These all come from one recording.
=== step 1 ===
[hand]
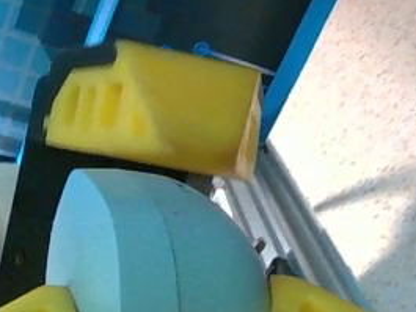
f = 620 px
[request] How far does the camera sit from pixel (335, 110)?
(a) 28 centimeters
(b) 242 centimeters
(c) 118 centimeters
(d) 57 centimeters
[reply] (d)
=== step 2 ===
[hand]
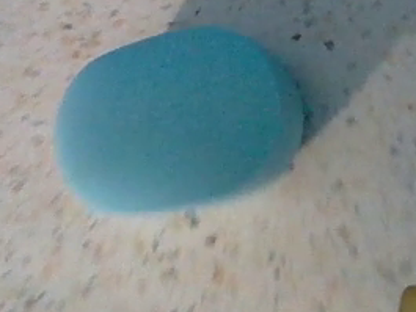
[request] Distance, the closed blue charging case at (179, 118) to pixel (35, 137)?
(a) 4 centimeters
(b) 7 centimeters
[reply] (b)
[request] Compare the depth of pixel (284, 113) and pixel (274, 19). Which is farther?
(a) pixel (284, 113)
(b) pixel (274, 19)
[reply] (b)
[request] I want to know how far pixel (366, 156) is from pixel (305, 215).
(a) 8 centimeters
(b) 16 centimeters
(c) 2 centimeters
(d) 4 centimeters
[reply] (c)
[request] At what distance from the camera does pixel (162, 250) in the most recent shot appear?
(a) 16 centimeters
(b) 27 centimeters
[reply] (a)
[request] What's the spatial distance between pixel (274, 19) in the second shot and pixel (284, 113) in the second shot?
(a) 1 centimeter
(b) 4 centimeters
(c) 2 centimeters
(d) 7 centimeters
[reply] (b)
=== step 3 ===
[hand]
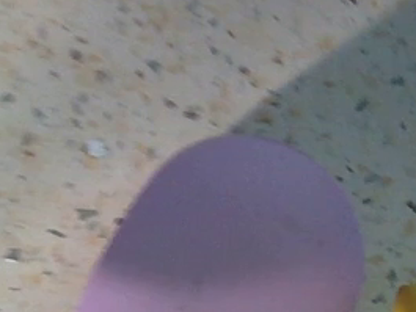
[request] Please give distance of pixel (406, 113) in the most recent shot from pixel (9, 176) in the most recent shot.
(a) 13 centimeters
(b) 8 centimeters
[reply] (b)
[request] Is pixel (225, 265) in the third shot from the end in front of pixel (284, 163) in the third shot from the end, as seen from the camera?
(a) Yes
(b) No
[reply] (a)
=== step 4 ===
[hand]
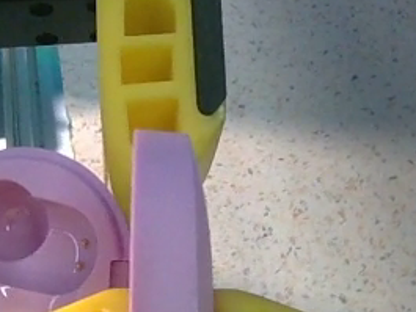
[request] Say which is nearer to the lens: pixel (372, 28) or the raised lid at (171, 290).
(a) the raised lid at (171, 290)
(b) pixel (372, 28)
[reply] (a)
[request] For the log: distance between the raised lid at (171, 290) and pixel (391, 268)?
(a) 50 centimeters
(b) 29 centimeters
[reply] (b)
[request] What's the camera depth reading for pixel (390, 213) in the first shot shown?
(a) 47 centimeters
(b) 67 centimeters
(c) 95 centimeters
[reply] (a)
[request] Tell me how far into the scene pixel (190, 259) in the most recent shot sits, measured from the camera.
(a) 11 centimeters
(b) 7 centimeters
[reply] (b)
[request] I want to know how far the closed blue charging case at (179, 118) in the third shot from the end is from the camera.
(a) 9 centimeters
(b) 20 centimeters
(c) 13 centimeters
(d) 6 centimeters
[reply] (c)
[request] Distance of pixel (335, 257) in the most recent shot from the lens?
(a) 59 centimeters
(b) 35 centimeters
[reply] (b)
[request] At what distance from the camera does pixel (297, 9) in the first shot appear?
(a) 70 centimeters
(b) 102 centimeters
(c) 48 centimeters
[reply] (a)
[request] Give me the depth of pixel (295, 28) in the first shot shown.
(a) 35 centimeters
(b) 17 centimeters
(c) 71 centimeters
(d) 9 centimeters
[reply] (c)
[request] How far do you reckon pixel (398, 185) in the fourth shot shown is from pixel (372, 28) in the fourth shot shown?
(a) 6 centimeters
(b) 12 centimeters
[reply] (b)
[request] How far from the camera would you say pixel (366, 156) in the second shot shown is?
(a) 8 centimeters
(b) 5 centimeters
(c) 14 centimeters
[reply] (c)
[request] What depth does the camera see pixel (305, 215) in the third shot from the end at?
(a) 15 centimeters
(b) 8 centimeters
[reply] (a)
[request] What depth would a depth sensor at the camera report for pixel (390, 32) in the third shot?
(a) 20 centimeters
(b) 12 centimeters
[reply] (b)
